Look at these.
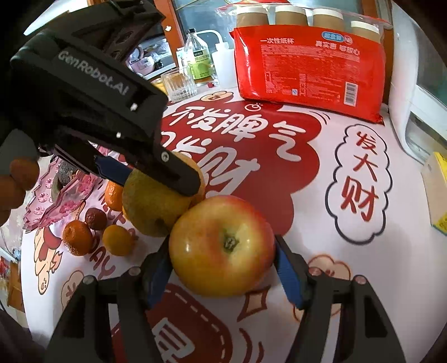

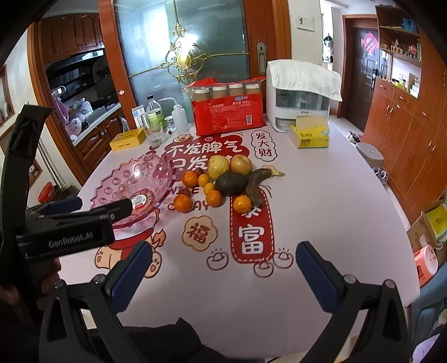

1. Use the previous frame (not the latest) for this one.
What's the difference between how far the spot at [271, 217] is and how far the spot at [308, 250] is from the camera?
27 mm
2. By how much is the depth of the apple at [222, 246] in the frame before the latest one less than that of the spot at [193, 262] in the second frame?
242 mm
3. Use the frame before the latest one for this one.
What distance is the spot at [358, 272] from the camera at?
96 mm
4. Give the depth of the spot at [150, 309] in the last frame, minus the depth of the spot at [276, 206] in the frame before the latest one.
105 mm
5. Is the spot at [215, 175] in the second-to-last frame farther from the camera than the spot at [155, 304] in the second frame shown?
No
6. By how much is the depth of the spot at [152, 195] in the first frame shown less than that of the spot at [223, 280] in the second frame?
195 mm
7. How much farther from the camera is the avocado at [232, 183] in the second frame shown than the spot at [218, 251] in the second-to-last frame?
330 mm
